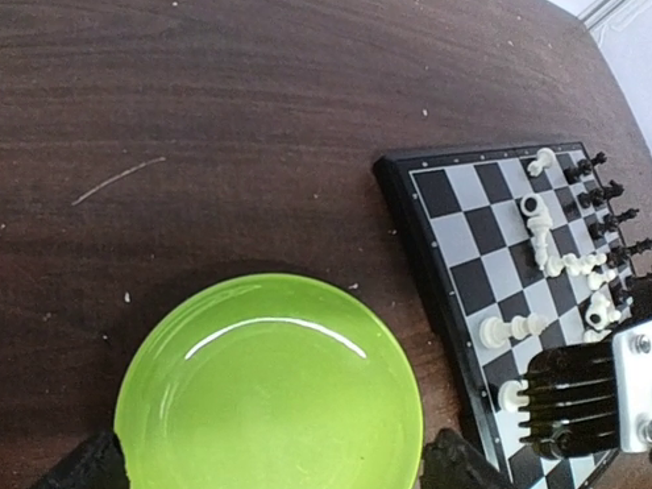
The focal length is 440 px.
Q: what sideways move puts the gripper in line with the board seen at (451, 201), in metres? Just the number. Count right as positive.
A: 0.113
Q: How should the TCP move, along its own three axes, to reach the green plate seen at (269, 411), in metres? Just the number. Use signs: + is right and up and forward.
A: (-0.003, -0.075, 0.081)
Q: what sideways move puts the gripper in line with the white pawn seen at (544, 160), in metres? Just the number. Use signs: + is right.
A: 0.222
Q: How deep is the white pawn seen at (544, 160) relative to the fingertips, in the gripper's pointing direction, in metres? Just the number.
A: 0.250
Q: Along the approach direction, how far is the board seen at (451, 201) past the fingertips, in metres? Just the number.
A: 0.191
